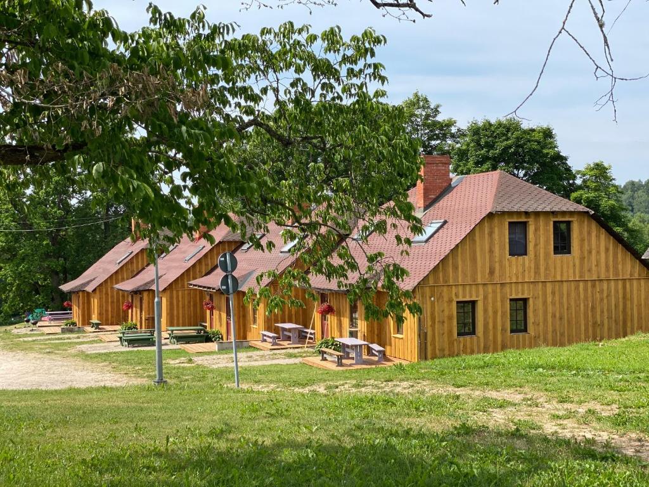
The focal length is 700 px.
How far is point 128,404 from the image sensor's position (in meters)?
13.7

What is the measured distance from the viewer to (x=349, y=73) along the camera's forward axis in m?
10.5

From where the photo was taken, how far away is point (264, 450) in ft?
26.3

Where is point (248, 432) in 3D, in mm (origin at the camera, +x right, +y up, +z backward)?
(-1045, -2602, -9594)

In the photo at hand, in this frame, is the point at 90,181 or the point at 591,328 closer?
the point at 90,181

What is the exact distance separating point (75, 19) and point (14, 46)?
69cm

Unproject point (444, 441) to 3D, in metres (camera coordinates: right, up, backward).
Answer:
(1.48, -2.43, -8.54)

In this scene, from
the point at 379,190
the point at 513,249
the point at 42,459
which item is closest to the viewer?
the point at 42,459

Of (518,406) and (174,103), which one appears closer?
(174,103)

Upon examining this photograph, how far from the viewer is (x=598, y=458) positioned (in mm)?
7805

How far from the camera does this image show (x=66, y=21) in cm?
663

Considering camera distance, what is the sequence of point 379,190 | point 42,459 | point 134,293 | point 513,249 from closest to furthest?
point 42,459 → point 379,190 → point 513,249 → point 134,293

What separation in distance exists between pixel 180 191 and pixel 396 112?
491 cm

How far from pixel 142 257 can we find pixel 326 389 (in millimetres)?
32252

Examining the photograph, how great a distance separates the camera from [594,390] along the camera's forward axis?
13375 mm

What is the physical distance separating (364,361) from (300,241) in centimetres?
1340

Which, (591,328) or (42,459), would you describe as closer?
(42,459)

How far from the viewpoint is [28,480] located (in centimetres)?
666

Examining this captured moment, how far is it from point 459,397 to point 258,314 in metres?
19.6

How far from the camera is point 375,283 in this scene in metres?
12.0

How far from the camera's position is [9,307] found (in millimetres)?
55906

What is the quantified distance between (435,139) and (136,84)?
45998 millimetres

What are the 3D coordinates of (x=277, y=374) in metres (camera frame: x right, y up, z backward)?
(-1.37, -3.86, -20.48)
